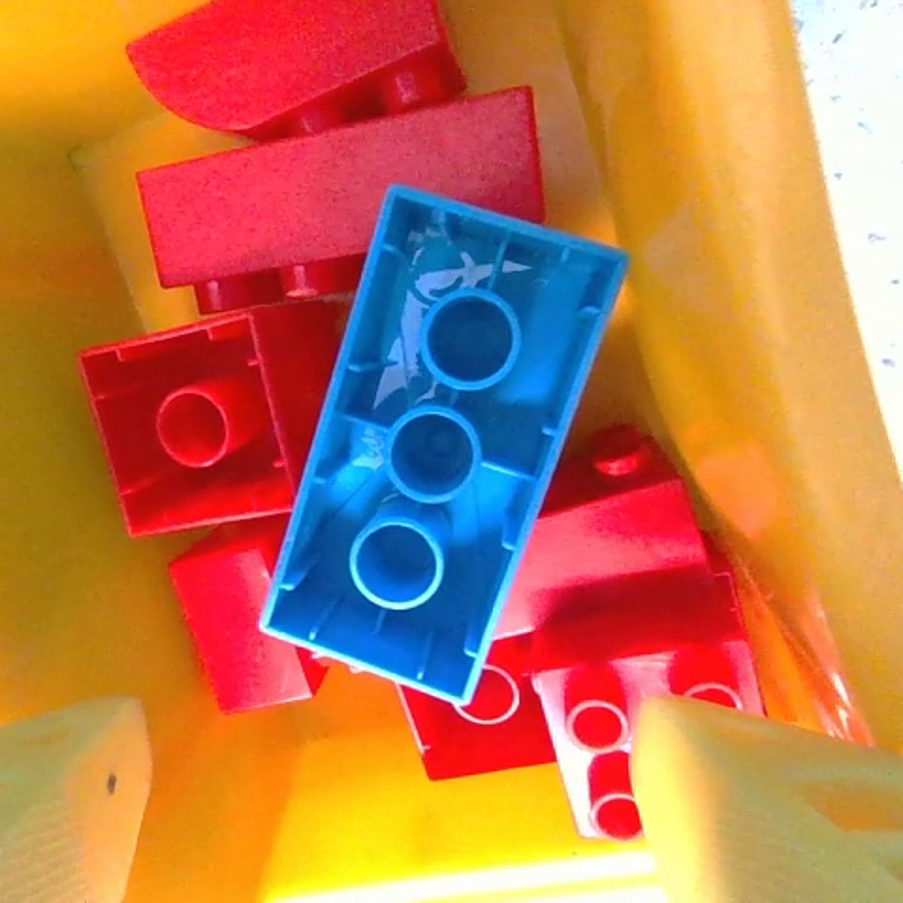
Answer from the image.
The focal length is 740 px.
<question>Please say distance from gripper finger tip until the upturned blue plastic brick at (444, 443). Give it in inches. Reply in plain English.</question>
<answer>Distance is 1.5 inches.</answer>
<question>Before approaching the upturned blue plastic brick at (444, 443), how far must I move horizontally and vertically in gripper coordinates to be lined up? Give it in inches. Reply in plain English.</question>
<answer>Shift 0.3 inches right and 1.2 inches up.</answer>
